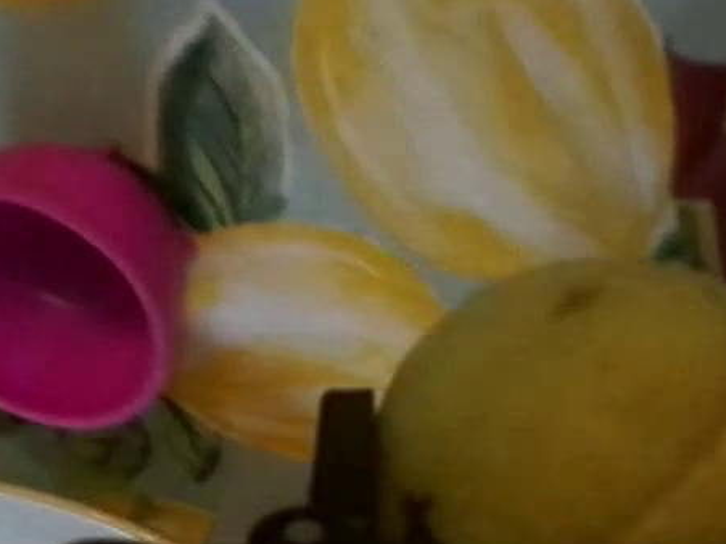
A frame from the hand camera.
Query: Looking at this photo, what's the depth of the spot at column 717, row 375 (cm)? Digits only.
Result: 13.7
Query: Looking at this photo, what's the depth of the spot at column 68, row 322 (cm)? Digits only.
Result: 25.8
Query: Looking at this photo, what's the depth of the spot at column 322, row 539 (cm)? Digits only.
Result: 12.0
